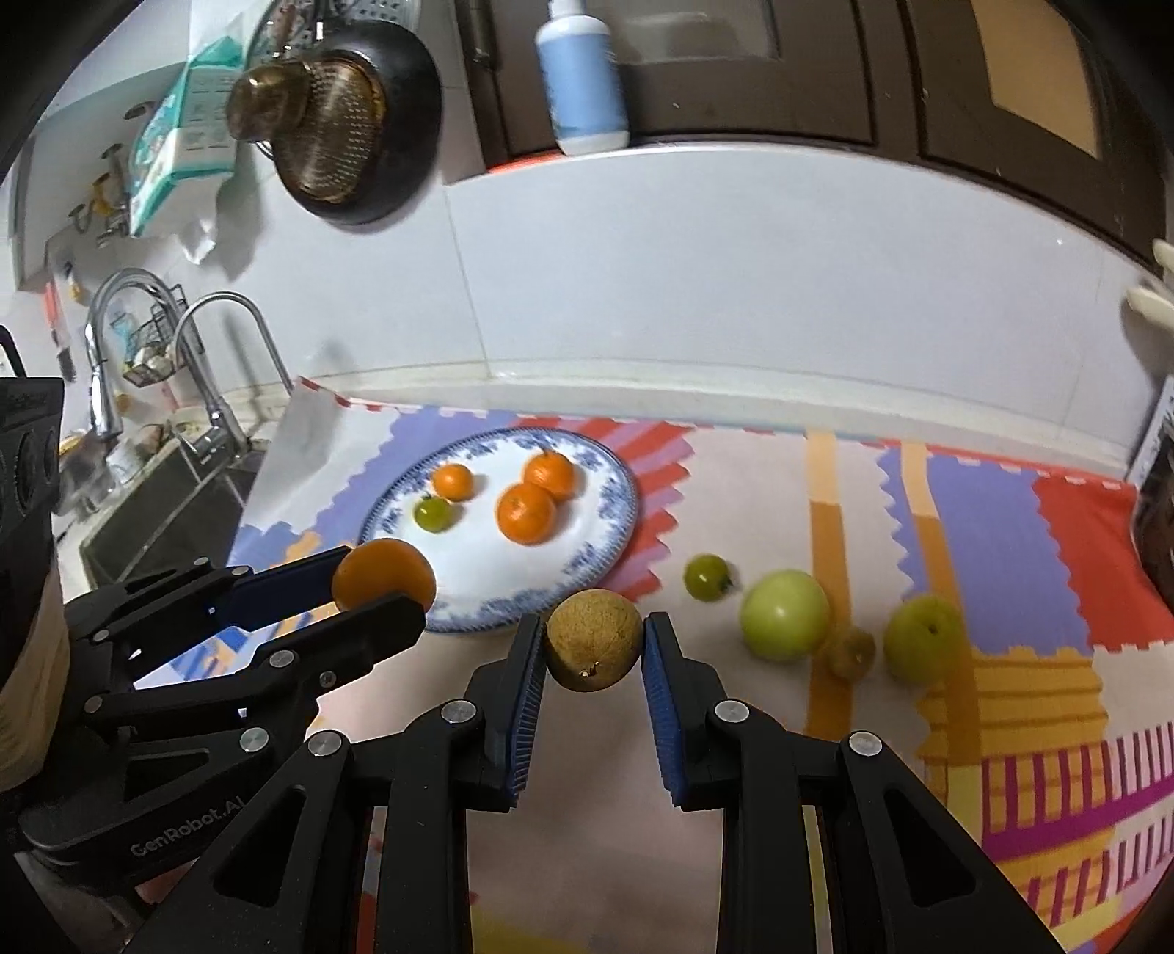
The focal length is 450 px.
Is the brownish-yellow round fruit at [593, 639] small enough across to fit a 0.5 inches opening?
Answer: No
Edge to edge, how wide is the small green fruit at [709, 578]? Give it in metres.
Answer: My estimate is 0.029 metres.
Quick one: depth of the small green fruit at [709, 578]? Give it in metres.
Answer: About 0.251 metres from the camera.
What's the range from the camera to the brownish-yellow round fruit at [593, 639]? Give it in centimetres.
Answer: Depth: 10.9 centimetres.
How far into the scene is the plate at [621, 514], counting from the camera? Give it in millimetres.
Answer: It's roughly 312 millimetres from the lens.
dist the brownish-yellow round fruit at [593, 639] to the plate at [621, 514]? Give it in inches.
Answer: Approximately 8.1 inches.
